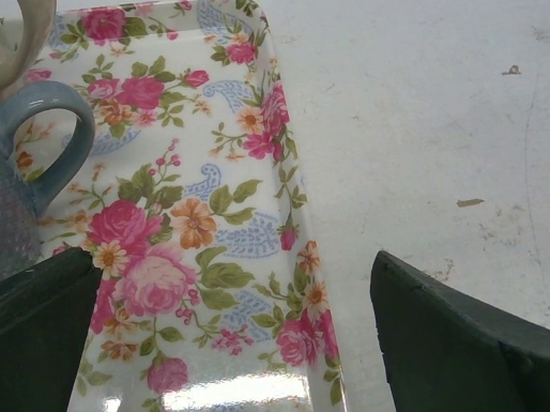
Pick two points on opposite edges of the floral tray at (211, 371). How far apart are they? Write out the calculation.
True span ~ 11.9 cm
Edge pixels: (43, 246), (308, 224)
Span in pixels = sqrt((308 - 43)**2 + (246 - 224)**2) = 266 px
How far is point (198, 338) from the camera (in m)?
0.187
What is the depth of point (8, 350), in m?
0.096
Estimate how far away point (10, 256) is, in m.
0.180
